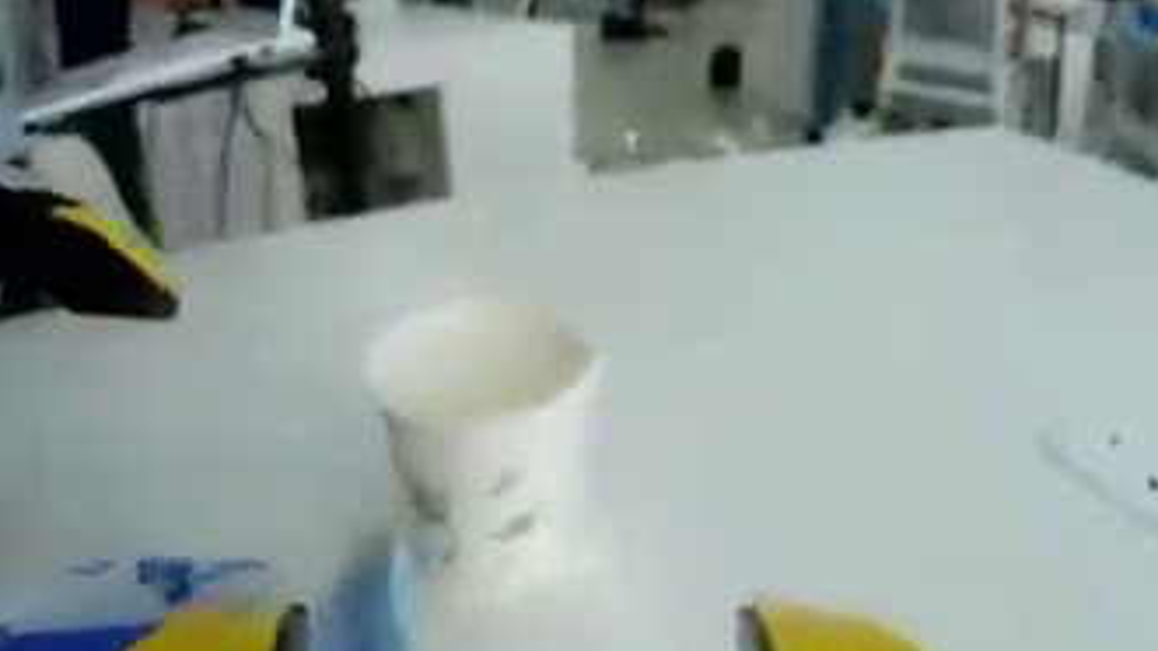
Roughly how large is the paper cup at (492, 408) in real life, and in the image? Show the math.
True span ≈ 9.2 cm
Opposite edges: (462, 301), (538, 567)
Span in pixels = √((538 - 462)² + (567 - 301)²) = 277 px
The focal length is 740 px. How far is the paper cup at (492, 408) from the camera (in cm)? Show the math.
Depth = focal length · true span / span in pixels = 740 · 9.2 / 277 = 24.6 cm
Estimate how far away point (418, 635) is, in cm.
22.0
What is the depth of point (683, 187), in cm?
62.8
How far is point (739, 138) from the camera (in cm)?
369.2
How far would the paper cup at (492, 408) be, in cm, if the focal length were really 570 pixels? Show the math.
Depth = focal length · true span / span in pixels = 570 · 9.2 / 277 = 18.9 cm
